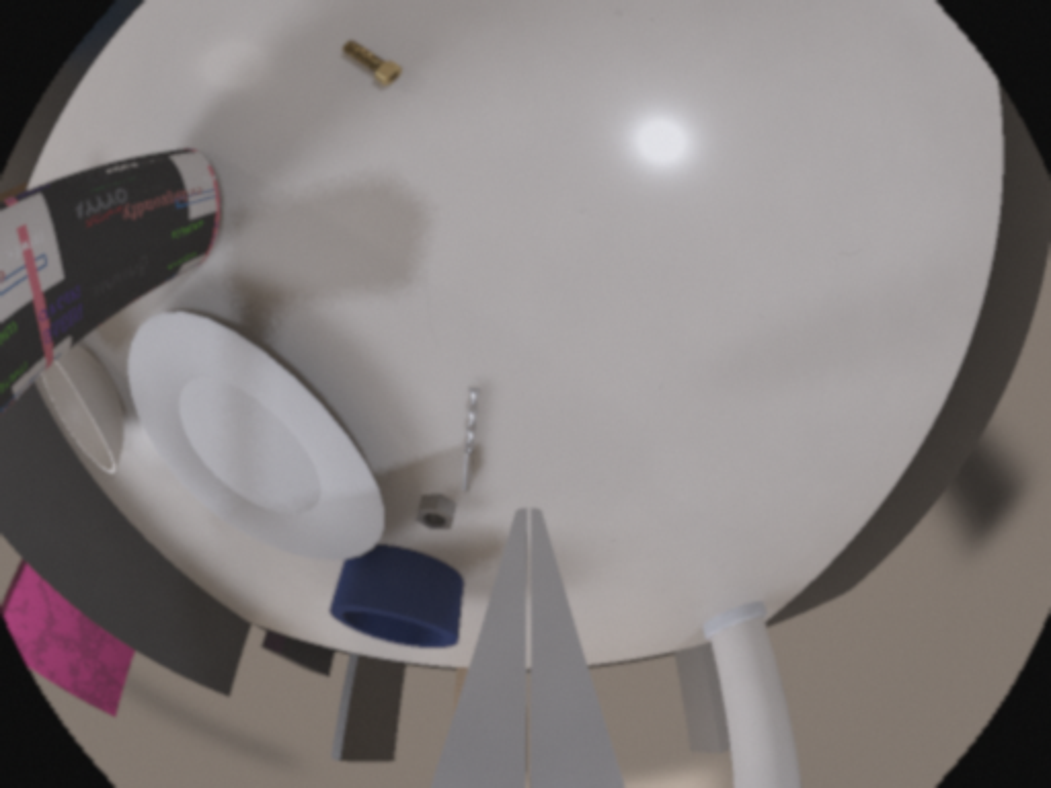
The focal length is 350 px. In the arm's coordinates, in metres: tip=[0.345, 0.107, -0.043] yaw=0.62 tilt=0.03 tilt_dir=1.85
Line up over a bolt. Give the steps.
Bolt: at (384, 70)
Spot straight below the gripper: (527, 422)
Error right in the image ≈ -0.040 m
Error up in the image ≈ 0.133 m
Image right, in the arm's axes = (cos(yaw), sin(yaw)) = (cos(0.62), sin(0.62)) = (0.814, 0.581)
Image up, in the arm's axes = (-sin(yaw), cos(yaw)) = (-0.581, 0.814)
Move = error right × image right + error up × image up = -0.040 × (0.814, 0.581) + 0.133 × (-0.581, 0.814) = (-0.110, 0.085) m
Goal = tip + move = (0.345, 0.107) + (-0.110, 0.085) = (0.235, 0.192) m
Length of the move = √((-0.110)² + 0.085²) = 0.139 m
Lined up before moving (within 0.02 m)? 0.139 ≥ 0.02, so no
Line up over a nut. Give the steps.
Nut: at (436, 505)
Spot straight below the gripper: (527, 422)
Error right in the image ≈ -0.046 m
Error up in the image ≈ -0.048 m
Image right, in the arm's axes = (cos(yaw), sin(yaw)) = (cos(0.62), sin(0.62)) = (0.814, 0.581)
Image up, in the arm's axes = (-sin(yaw), cos(yaw)) = (-0.581, 0.814)
Move = error right × image right + error up × image up = -0.046 × (0.814, 0.581) + (-0.048) × (-0.581, 0.814) = (-0.010, -0.066) m
Goal = tip + move = (0.345, 0.107) + (-0.010, -0.066) = (0.335, 0.041) m
Length of the move = √((-0.010)² + (-0.066)²) = 0.067 m
Lined up before moving (within 0.02 m)? 0.067 ≥ 0.02, so no
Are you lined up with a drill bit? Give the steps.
Drill bit: at (471, 442)
Spot straight below the gripper: (527, 422)
Error right in the image ≈ -0.024 m
Error up in the image ≈ -0.008 m
Image right, in the arm's axes = (cos(yaw), sin(yaw)) = (cos(0.62), sin(0.62)) = (0.814, 0.581)
Image up, in the arm's axes = (-sin(yaw), cos(yaw)) = (-0.581, 0.814)
Move = error right × image right + error up × image up = -0.024 × (0.814, 0.581) + (-0.008) × (-0.581, 0.814) = (-0.015, -0.020) m
Goal = tip + move = (0.345, 0.107) + (-0.015, -0.020) = (0.330, 0.087) m
Length of the move = √((-0.015)² + (-0.020)²) = 0.025 m
Lined up (within 0.02 m)? 0.025 ≥ 0.02, so no
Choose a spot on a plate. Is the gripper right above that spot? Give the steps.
Plate: at (251, 440)
Spot straight below the gripper: (527, 422)
Error right in the image ≈ -0.151 m
Error up in the image ≈ -0.012 m
Image right, in the arm's axes = (cos(yaw), sin(yaw)) = (cos(0.62), sin(0.62)) = (0.814, 0.581)
Image up, in the arm's axes = (-sin(yaw), cos(yaw)) = (-0.581, 0.814)
Move = error right × image right + error up × image up = -0.151 × (0.814, 0.581) + (-0.012) × (-0.581, 0.814) = (-0.116, -0.097) m
Goal = tip + move = (0.345, 0.107) + (-0.116, -0.097) = (0.229, 0.010) m
Length of the move = √((-0.116)² + (-0.097)²) = 0.151 m
Lined up (within 0.02 m)? 0.151 ≥ 0.02, so no
